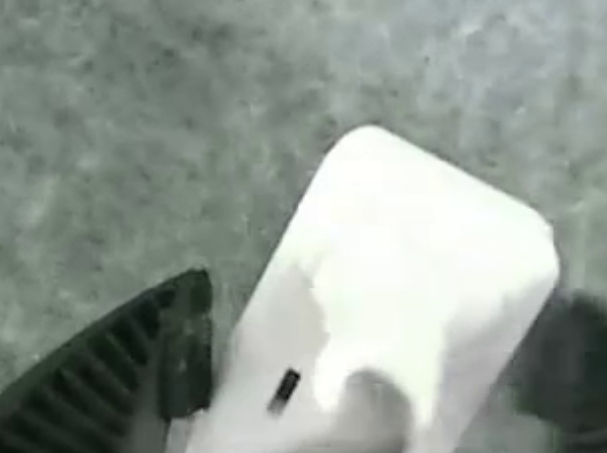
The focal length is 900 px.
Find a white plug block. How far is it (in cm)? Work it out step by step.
Pixel: (395, 271)
Edges: (256, 288), (480, 406)
Span in the image = sqrt((480 - 256)^2 + (406 - 288)^2) = 253 px
True span ≈ 3.3 cm
Depth = focal length * true span / span in the image = 900 * 3.3 / 253 = 11.7 cm
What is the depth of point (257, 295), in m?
0.122
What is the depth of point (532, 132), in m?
0.125
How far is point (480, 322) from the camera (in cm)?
11.4
